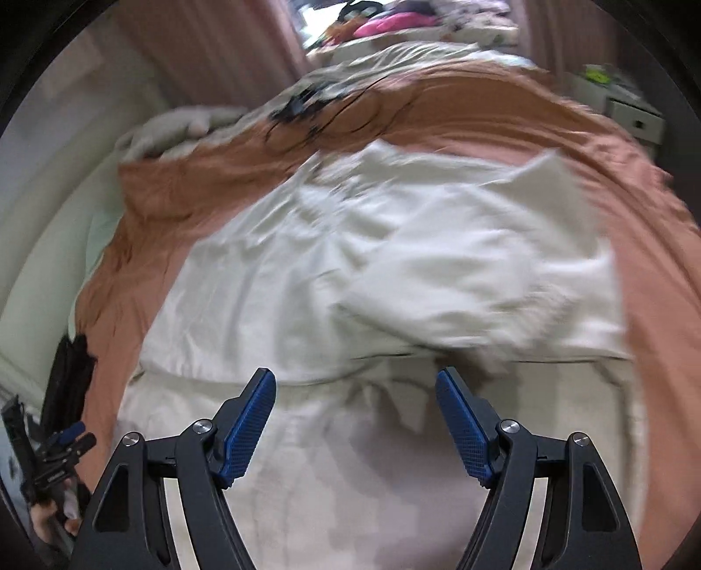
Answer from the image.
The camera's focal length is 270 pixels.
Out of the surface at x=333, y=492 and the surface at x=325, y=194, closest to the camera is the surface at x=333, y=492.
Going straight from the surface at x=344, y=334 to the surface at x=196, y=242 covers 468 mm.
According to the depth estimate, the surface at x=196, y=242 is 531 mm from the camera.
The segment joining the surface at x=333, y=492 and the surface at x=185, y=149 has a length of 1156 mm.
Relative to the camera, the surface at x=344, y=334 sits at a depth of 272 mm.
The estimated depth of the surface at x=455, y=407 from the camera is 92 mm.
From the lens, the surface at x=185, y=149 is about 779 mm away.
